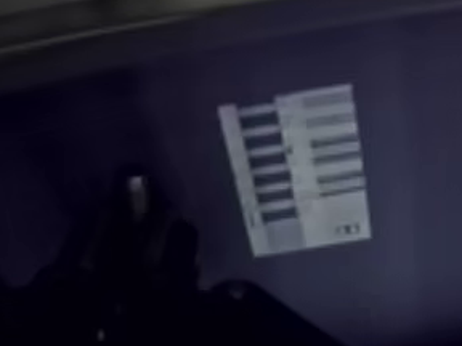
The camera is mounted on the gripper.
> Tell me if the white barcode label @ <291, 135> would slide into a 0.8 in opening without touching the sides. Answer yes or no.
no
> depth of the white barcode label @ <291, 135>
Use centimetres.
16.5 cm
